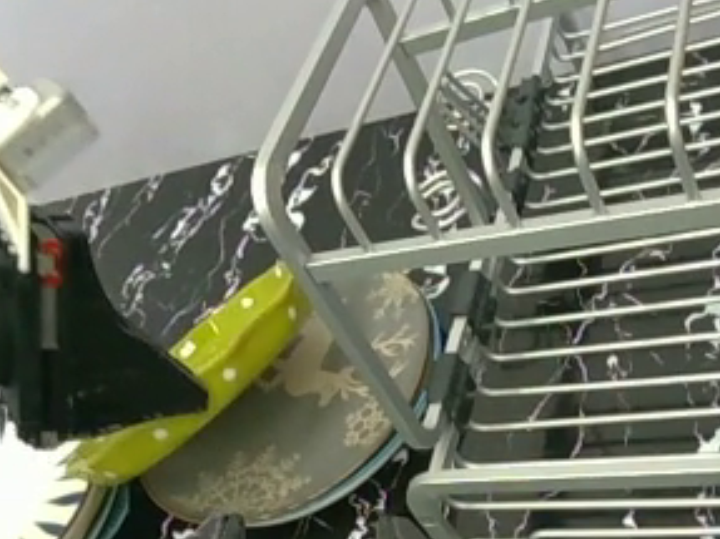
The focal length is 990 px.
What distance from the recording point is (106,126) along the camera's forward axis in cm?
94.0

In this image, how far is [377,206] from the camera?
758mm

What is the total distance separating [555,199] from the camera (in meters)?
0.65

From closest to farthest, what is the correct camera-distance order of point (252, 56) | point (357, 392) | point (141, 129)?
1. point (357, 392)
2. point (252, 56)
3. point (141, 129)

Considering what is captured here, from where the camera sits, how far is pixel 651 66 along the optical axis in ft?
2.35

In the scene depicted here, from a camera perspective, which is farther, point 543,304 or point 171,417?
point 543,304

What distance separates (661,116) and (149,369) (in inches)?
15.26

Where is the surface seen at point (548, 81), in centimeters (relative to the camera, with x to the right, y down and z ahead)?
(12.7, -12.5, 69.7)

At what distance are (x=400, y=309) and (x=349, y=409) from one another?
0.07m

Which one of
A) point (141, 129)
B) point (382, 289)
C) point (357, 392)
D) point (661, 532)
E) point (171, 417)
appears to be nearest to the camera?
point (661, 532)

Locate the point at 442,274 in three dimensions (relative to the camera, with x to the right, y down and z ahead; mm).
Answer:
(54, 5, 660)

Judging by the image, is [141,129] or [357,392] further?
[141,129]

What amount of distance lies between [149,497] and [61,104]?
287mm

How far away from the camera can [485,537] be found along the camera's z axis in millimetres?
504

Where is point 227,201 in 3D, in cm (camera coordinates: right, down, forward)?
(-11.6, -5.7, 87.0)

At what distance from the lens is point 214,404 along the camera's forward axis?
539 millimetres

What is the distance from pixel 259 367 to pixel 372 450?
0.08m

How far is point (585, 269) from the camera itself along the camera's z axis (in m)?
0.61

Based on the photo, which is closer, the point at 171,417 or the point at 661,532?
the point at 661,532

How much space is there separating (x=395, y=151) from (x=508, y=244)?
0.47m

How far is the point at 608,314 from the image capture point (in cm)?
57.3

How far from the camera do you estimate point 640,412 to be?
1.693ft

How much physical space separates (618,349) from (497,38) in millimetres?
300
